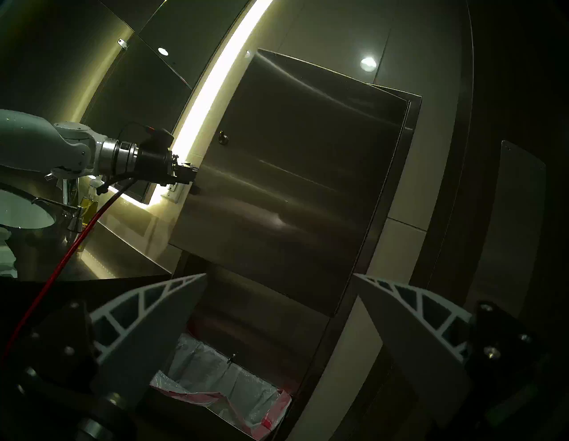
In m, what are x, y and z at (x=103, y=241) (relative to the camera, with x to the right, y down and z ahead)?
(-0.561, 0.071, 0.618)

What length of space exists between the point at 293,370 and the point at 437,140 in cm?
64.0

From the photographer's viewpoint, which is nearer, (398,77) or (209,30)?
(398,77)

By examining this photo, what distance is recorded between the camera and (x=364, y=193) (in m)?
0.456

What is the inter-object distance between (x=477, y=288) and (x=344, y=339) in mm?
309

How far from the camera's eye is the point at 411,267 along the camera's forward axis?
1.356ft

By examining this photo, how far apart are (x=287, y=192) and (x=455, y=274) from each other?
34.7cm

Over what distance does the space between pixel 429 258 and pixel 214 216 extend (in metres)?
0.412

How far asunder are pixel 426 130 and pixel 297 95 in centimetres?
31.1

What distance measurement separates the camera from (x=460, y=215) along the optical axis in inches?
7.77

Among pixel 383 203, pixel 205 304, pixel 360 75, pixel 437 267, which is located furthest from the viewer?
pixel 205 304

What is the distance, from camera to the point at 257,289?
539 millimetres

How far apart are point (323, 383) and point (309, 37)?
35.58 inches

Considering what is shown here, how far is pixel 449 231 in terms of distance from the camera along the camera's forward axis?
0.199 metres

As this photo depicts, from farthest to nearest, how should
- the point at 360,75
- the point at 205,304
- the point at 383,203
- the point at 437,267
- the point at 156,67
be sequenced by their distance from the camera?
the point at 156,67
the point at 205,304
the point at 360,75
the point at 383,203
the point at 437,267

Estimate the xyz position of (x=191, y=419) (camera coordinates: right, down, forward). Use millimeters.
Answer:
(-219, 492, 435)

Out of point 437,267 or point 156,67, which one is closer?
point 437,267

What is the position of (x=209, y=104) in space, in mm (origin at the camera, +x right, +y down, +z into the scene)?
(-217, -349, 630)

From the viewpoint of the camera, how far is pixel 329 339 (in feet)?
1.424

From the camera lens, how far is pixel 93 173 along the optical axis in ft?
1.187

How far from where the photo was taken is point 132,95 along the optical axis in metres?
0.712

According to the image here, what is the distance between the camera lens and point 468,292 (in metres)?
0.184

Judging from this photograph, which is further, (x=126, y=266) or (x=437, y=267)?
(x=126, y=266)
